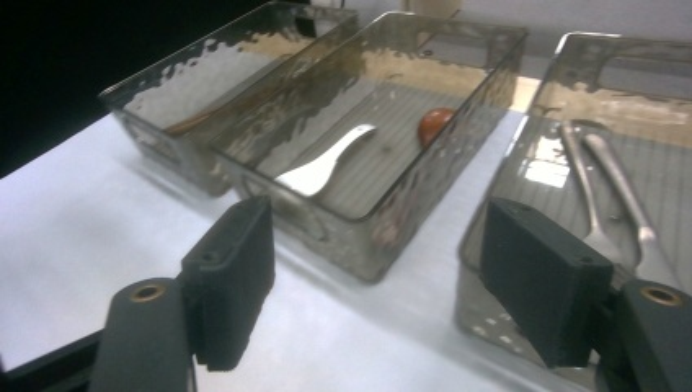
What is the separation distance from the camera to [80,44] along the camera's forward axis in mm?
506

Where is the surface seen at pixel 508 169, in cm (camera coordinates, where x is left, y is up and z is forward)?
(-10.9, 1.8, 23.7)

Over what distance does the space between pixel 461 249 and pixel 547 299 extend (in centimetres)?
10.7

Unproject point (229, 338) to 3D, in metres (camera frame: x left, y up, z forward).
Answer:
(0.023, -0.028, 0.069)

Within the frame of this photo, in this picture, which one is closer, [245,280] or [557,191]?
[245,280]

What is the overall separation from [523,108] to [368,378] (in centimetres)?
29.9

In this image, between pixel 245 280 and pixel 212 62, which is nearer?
pixel 245 280

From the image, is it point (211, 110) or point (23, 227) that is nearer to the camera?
point (23, 227)

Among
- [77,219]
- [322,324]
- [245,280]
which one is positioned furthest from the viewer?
[77,219]

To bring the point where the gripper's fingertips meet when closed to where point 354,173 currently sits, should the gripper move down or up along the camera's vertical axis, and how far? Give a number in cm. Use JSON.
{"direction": "up", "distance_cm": 2.8}

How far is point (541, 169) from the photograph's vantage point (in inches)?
11.92

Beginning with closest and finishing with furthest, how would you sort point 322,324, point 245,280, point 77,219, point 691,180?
point 245,280, point 322,324, point 691,180, point 77,219

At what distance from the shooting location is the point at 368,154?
348 mm

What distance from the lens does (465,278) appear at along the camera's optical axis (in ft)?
0.593

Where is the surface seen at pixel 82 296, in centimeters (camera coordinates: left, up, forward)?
(21.8, -8.3, 29.1)

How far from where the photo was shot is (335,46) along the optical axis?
394 mm

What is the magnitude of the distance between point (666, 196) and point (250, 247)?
0.322m

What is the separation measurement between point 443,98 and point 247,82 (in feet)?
0.872

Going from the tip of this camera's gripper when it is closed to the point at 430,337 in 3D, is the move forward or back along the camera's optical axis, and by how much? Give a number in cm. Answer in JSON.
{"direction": "forward", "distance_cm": 11.3}

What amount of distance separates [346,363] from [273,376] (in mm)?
48

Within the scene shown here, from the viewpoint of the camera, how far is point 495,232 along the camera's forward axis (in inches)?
3.62

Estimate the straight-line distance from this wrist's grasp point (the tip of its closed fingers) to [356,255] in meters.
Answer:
0.123

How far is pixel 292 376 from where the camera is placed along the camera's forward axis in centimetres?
22.3

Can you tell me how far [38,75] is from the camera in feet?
1.586

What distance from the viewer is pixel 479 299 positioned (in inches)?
7.35

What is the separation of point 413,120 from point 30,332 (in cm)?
38.2

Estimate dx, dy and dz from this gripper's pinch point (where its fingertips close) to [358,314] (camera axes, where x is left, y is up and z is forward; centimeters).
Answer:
(0.0, -7.4, 13.1)
